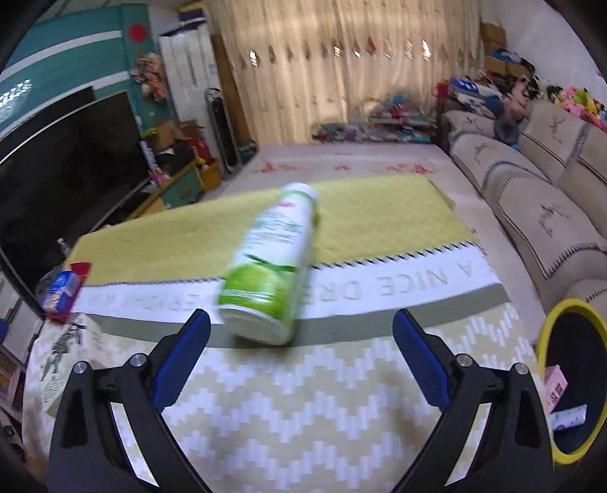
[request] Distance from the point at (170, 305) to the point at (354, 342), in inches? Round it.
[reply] 7 in
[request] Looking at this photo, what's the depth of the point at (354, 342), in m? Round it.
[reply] 0.15 m
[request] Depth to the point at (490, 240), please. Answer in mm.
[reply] 872 mm
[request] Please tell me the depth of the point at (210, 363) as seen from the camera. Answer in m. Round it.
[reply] 0.15 m
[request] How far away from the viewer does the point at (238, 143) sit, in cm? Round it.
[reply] 233 cm
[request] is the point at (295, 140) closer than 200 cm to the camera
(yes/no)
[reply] no
